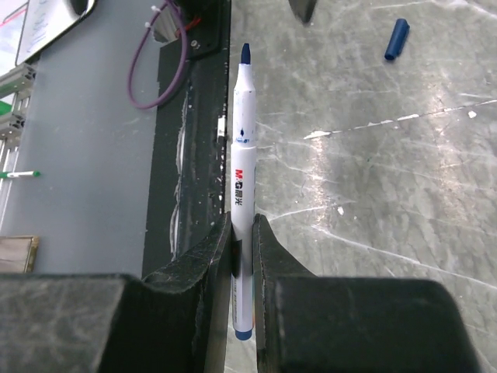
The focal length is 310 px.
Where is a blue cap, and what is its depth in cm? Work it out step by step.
Location: (401, 30)
Endpoints: (390, 60), (405, 19)
Span in pixels = √((405 - 390)² + (60 - 19)²) = 44 px
True span ≈ 4.3 cm
Distance from the camera = focal length × true span / span in pixels = 310 × 4.3 / 44 = 30.3 cm
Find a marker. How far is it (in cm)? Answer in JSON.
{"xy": [244, 147], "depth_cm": 11.6}
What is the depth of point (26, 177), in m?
0.581
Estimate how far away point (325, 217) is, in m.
0.304
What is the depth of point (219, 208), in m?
0.362
